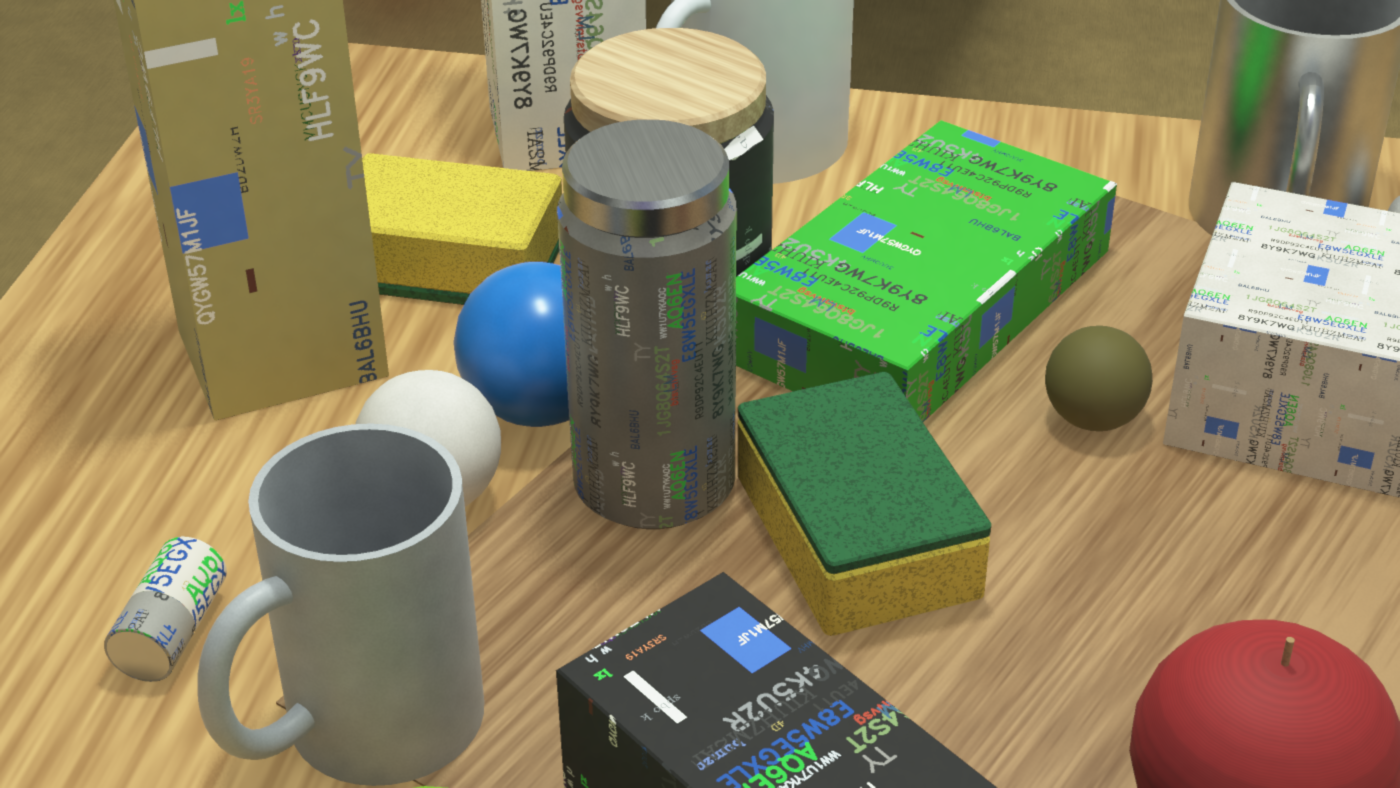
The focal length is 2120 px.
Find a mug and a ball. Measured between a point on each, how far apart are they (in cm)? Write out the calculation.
Mug: pixel (357, 615), depth ≈ 66.8 cm
Ball: pixel (1098, 378), depth ≈ 83.5 cm
Gap in the image plane ≈ 27.6 cm
Depth gap = 83.5 - 66.8 = 16.7 cm
Distance = sqrt(gap in the image plane^2 + depth gap^2) = sqrt(27.6^2 + 16.7^2) = 32.3 cm
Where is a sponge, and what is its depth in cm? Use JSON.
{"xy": [455, 224], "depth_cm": 92.5}
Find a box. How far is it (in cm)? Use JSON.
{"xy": [922, 268], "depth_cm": 89.0}
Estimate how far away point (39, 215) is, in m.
2.218
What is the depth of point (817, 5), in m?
0.965
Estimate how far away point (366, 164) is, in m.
0.965
